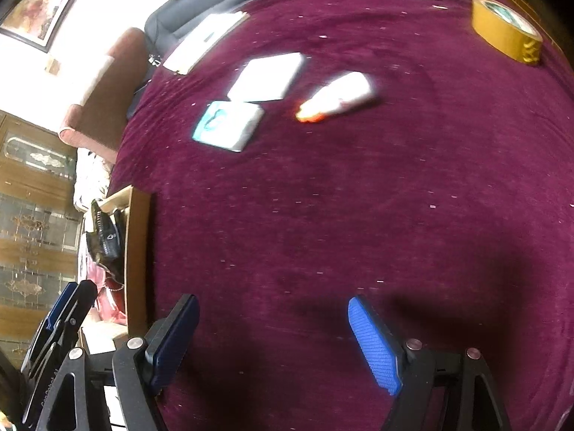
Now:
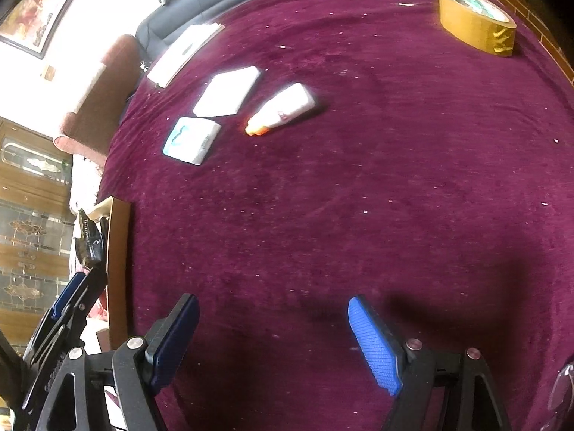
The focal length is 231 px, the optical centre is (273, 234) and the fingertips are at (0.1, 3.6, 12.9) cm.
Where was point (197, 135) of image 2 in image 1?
[238, 119]
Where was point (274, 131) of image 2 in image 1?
[328, 119]
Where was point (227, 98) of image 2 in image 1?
[271, 81]
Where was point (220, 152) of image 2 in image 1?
[265, 138]
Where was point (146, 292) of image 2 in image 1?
[173, 293]
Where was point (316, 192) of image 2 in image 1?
[381, 184]
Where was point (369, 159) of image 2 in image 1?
[430, 154]
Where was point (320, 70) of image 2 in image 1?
[370, 62]
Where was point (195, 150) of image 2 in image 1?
[236, 135]
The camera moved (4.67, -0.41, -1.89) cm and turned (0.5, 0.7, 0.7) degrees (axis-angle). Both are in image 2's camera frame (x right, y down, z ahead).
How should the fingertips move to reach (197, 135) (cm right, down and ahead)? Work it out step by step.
In image 1: (238, 119)
Lens distortion: too large to triangulate
Depth by eye ~ 24.1 cm
Right of the camera ~ -8.9 cm
Down from the camera ~ -11.5 cm
Offset = (right, down, depth) - fingertips = (-8.9, -11.5, 24.1) - (0.1, 3.6, 12.9) = (-9.0, -15.1, 11.2) cm
If I closed now, would that point be between the fingertips? no
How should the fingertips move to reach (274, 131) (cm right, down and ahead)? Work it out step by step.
In image 1: (328, 119)
Lens distortion: too large to triangulate
Depth by eye ~ 21.3 cm
Right of the camera ~ 0.1 cm
Down from the camera ~ -10.2 cm
Offset = (right, down, depth) - fingertips = (0.1, -10.2, 21.3) - (0.1, 3.6, 12.9) = (0.0, -13.8, 8.4) cm
If I closed now, would that point be between the fingertips? no
